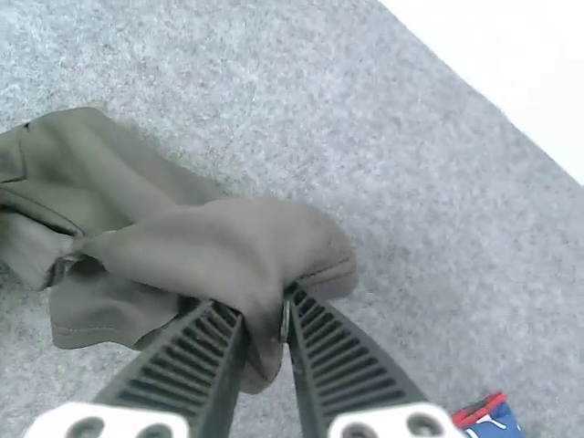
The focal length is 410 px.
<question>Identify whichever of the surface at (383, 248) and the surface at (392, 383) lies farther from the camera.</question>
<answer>surface at (383, 248)</answer>
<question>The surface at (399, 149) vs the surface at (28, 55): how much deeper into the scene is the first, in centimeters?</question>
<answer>8.1</answer>
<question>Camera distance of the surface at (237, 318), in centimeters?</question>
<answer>11.5</answer>
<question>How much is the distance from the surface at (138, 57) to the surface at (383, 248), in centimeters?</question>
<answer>26.5</answer>
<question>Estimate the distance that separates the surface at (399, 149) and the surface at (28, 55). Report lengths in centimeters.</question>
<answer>32.0</answer>
